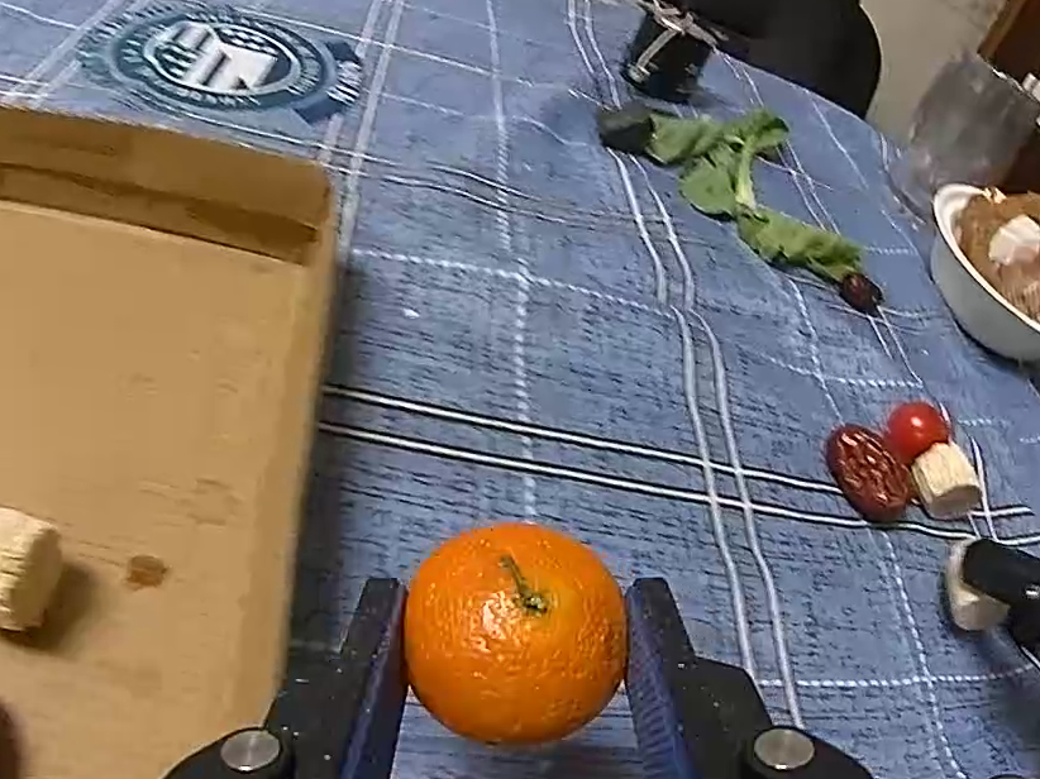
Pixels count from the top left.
Question: Keeping the cardboard tray near (x=105, y=154) where it is, which way must the blue plaid cloth near (x=545, y=256) be moved to reach it, right or left?
Answer: left

Question: How should the pale ridged cylinder near (x=4, y=565) be displaced, using the camera's left/right, up/down and forward/back directions, so that it sits where the blue plaid cloth near (x=545, y=256) is? I need it in m. No need to be exact. Count left and up and forward as positive.
Answer: (-0.12, 0.10, 0.20)

Question: In the photo, does the cardboard tray near (x=105, y=154) lie right or left of the orange near (x=516, y=631)?
Answer: left

